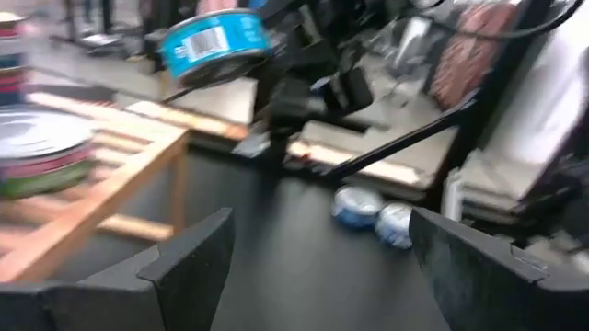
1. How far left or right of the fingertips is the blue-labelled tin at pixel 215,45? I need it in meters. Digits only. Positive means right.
-0.074
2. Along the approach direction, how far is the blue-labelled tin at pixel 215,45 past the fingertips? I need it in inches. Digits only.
6.0
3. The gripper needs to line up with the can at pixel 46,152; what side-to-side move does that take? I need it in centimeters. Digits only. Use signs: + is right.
-17.7
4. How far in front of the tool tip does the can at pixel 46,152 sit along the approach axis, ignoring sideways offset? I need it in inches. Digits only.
3.5
